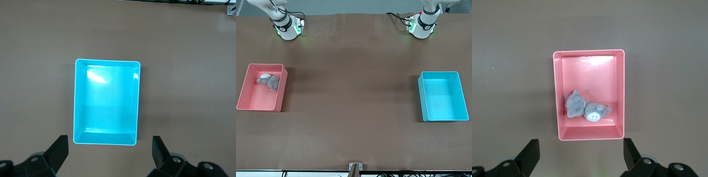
Q: What's the depth of the spot at (594, 25) in this frame (centimetres)? Just the number.
A: 55.3
Q: Tell me how far into the scene the spot at (696, 165) sits, measured from the camera. Use centimetres. Just the number.
A: 64.6
Q: Is the toy at (586, 109) less than 27 cm away from where the picture was taken? Answer yes or no.
A: No
Q: Tell me the distance from the viewpoint to the spot at (674, 66). Use centimetres. Just the number.
A: 57.6
Q: please estimate depth for the spot at (578, 33)
Use centimetres. Just the number.
A: 55.7
Q: distance camera the spot at (594, 152)
Use centimetres. Just the number.
A: 63.6
Q: Estimate depth: the spot at (662, 130). Use centimetres. Just the number.
A: 61.9
Q: Measure how far the spot at (578, 33) and the toy at (586, 109) are from each other. Use centimetres. Just the number.
A: 29.6
